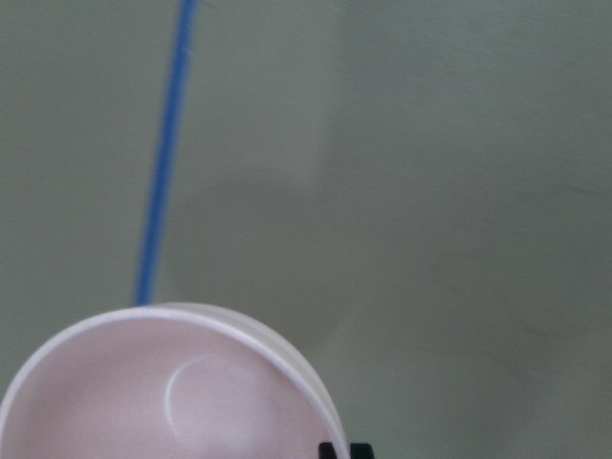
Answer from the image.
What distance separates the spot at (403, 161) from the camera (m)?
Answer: Maybe 0.222 m.
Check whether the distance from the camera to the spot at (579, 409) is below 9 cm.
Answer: Nope.
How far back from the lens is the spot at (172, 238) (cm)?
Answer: The camera is 24.9 cm from the spot at (172, 238).
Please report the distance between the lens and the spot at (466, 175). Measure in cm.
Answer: Approximately 21.7 cm.
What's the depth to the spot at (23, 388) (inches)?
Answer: Roughly 6.5 in from the viewpoint.
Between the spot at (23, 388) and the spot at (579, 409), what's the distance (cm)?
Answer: Estimated: 24.5 cm.
